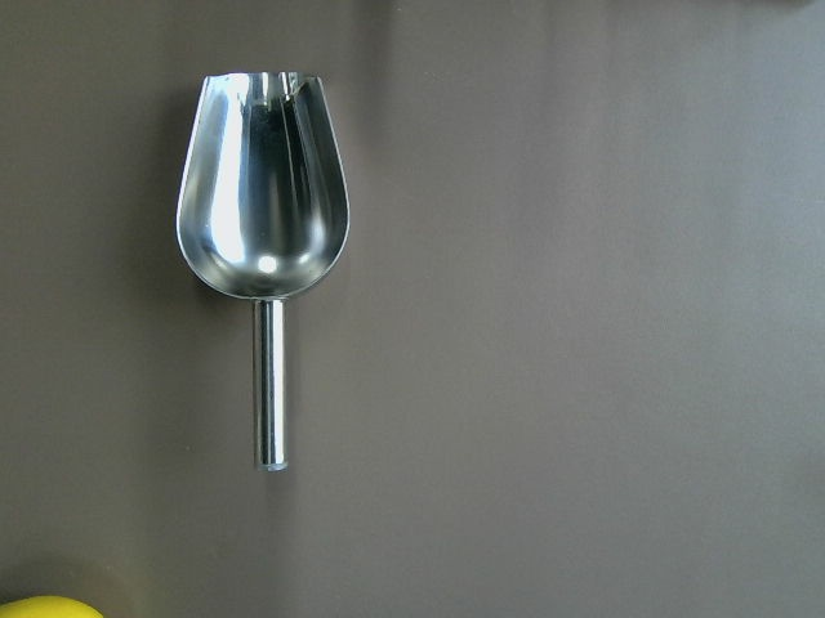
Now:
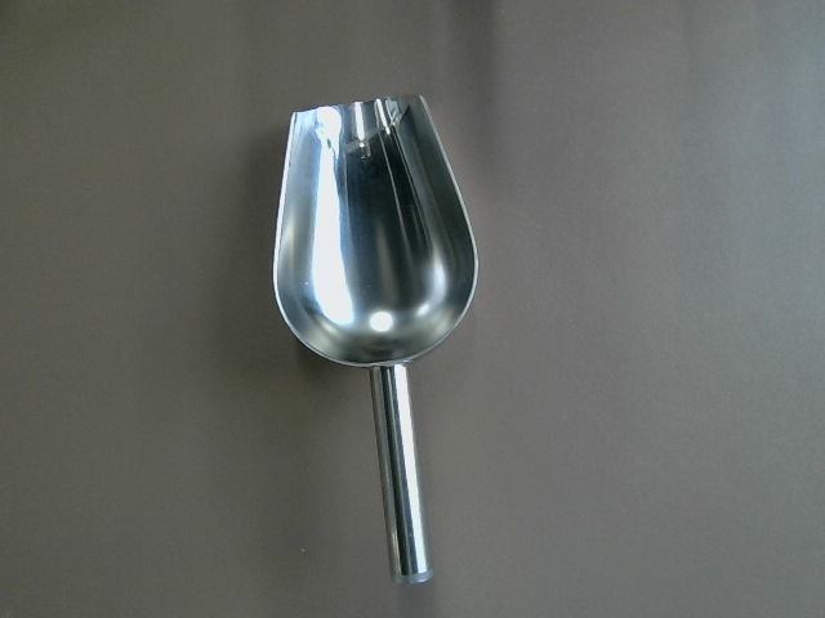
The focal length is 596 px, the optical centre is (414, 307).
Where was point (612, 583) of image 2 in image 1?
[437, 488]
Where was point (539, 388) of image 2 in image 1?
[396, 330]
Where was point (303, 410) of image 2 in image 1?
[197, 332]
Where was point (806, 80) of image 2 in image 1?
[633, 104]
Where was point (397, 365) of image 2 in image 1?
[275, 300]
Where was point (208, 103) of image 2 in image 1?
[131, 55]
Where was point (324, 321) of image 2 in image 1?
[217, 258]
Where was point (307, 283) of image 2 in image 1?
[206, 225]
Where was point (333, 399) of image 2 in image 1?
[223, 326]
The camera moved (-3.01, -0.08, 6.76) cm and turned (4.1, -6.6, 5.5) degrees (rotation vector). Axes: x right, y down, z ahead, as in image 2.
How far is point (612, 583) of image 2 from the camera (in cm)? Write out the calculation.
Match in image 1: (437, 488)
Lens distortion: small
With the camera's turn undone = (437, 488) rotated by (-4.1, 6.6, -5.5) degrees = (528, 532)
Disparity in x = 528 - 612 = -84 px
Pixels from centre = 528 - 414 = 114 px
Depth = (focal length * move right - pixels from centre * move ahead) / disparity = (596 * (-3.01) - 114 * 6.76) / (-84) = (-1793.96 - 770.64) / (-84) = -2564.6 / (-84) = 30.5 cm
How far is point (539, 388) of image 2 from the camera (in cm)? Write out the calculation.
Match in image 1: (396, 330)
Lens distortion: small
With the camera's turn undone = (396, 330) rotated by (-4.1, 6.6, -5.5) degrees = (469, 371)
Disparity in x = 469 - 539 = -70 px
Pixels from centre = 469 - 414 = 55 px
Depth = (focal length * move right - pixels from centre * move ahead) / disparity = (596 * (-3.01) - 55 * 6.76) / (-70) = (-1793.96 - 371.8) / (-70) = -2165.76 / (-70) = 30.9 cm
